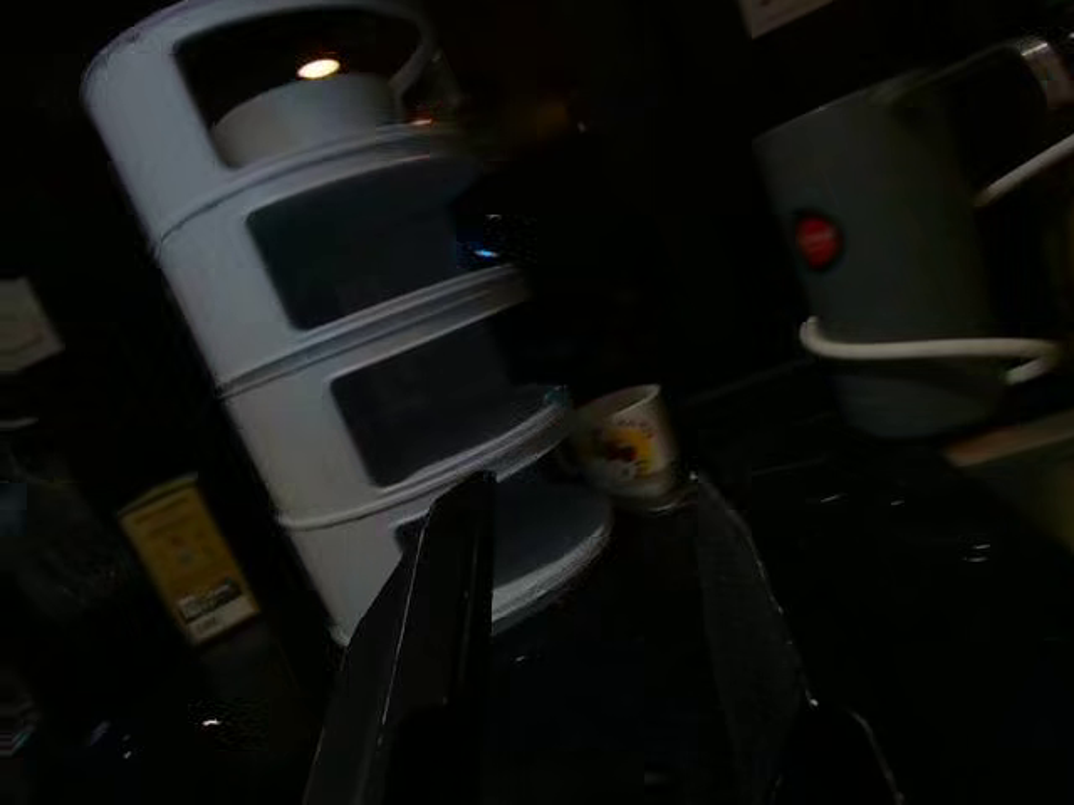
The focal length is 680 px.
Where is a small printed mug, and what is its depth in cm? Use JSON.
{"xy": [621, 440], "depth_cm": 54.7}
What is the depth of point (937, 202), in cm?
43.9
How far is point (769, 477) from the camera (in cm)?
51.3
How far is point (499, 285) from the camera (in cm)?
44.8
